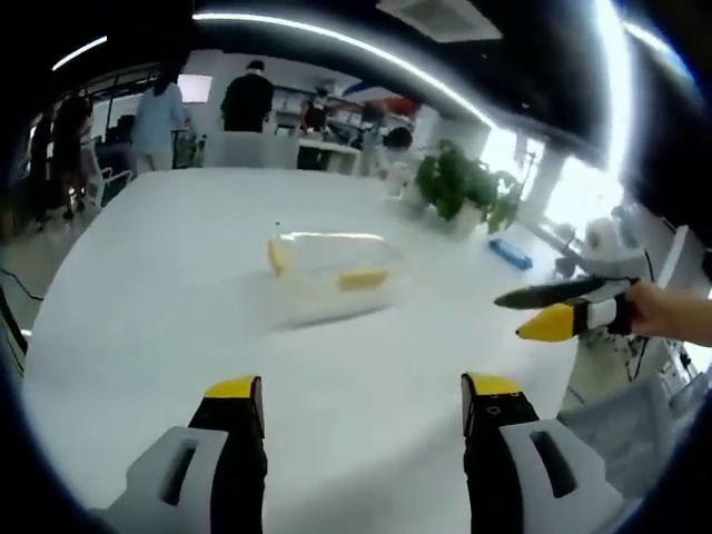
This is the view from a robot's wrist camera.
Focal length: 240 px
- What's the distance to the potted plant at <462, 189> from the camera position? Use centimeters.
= 64.0
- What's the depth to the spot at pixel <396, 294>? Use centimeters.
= 37.0
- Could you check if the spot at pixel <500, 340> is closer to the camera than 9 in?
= Nope.
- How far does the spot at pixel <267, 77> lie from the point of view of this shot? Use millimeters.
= 3178
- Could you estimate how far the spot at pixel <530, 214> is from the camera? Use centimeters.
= 373.2
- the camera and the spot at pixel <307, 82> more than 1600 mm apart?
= Yep.
